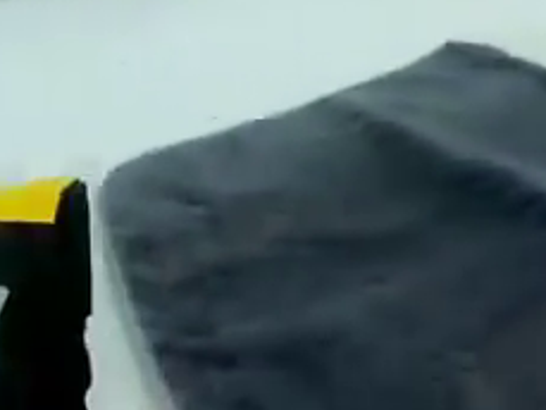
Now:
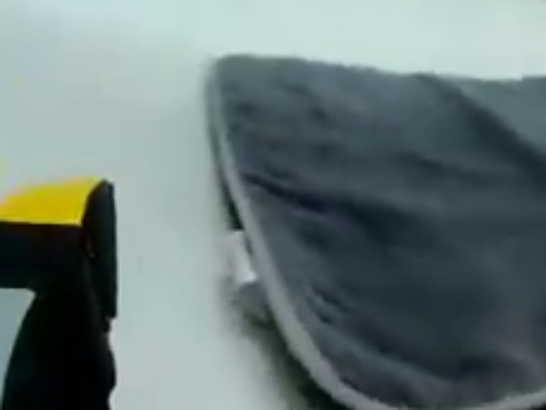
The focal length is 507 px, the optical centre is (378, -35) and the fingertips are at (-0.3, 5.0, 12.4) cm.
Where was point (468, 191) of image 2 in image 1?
[396, 260]
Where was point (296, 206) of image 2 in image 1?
[215, 368]
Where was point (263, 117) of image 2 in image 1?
[162, 254]
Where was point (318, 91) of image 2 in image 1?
[205, 185]
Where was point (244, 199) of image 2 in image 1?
[159, 384]
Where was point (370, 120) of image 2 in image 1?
[268, 202]
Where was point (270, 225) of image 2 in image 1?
[195, 406]
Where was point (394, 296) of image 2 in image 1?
out of view
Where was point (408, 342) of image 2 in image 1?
out of view
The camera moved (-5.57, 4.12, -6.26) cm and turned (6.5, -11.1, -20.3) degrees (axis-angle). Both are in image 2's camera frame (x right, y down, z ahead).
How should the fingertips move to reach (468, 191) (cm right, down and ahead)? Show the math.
Match in image 1: (396, 260)
Lens distortion: too large to triangulate
Estimated depth: about 25.2 cm
Right of the camera: about 4.9 cm
Down from the camera: about 12.3 cm
From the fingertips = (right, down, depth) - fingertips = (4.9, 12.3, 25.2) - (-0.3, 5.0, 12.4) = (5.2, 7.3, 12.8) cm
Would the fingertips close on that exact spot? no
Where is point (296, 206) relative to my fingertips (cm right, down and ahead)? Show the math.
Match in image 1: (215, 368)
Lens distortion: too large to triangulate
Estimated depth: about 20.5 cm
Right of the camera: about -3.6 cm
Down from the camera: about 10.7 cm
From the fingertips = (right, down, depth) - fingertips = (-3.6, 10.7, 20.5) - (-0.3, 5.0, 12.4) = (-3.3, 5.7, 8.1) cm
Would the fingertips close on that exact spot? no
